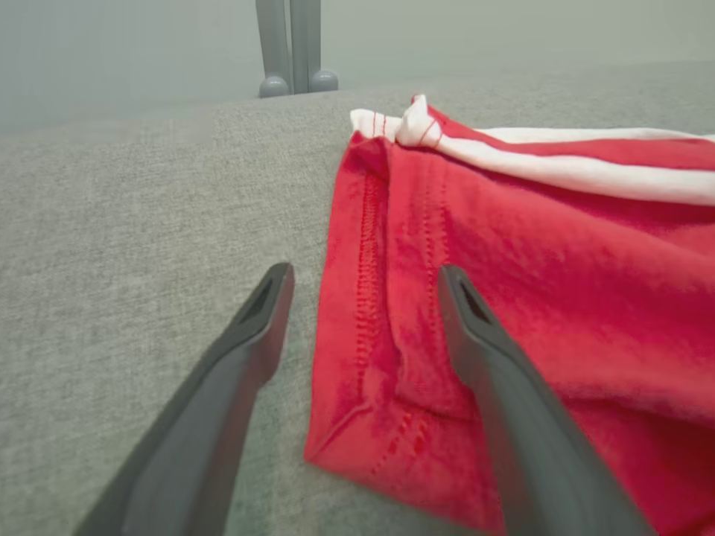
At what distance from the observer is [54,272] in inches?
4.51

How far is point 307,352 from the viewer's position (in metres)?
0.11

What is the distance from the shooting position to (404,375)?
9.5 cm

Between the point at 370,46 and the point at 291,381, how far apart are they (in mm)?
503

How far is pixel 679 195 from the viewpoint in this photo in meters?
0.12

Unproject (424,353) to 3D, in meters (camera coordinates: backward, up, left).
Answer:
(-0.097, -0.023, -0.018)

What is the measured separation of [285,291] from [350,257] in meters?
0.03

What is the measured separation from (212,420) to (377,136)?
0.12 m

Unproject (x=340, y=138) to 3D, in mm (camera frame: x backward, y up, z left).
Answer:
(-175, 63, 8)

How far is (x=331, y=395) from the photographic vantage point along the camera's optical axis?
95 mm

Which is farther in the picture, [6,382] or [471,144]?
[471,144]

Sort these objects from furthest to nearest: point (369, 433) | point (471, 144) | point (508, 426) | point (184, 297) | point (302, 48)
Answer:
point (302, 48) > point (471, 144) > point (184, 297) > point (369, 433) > point (508, 426)

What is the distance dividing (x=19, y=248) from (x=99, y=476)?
0.288 ft

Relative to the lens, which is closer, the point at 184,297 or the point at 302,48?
the point at 184,297

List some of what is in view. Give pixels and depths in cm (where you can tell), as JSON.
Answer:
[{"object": "garment", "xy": [623, 284]}, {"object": "bench", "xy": [64, 260], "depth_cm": 11.8}]

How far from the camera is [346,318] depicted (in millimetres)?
109

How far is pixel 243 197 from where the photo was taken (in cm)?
14.3

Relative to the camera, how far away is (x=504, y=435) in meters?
0.07
